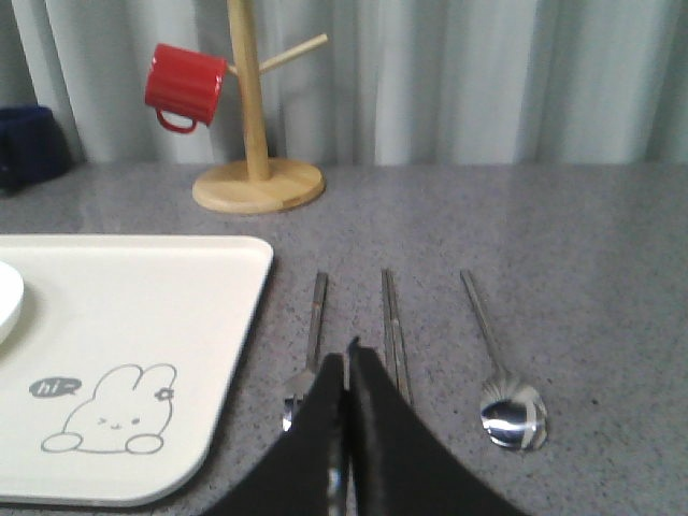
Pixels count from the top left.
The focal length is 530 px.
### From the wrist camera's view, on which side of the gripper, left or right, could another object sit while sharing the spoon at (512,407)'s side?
right

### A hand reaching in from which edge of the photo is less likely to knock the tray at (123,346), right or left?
right

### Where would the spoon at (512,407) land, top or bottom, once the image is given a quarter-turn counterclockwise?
top

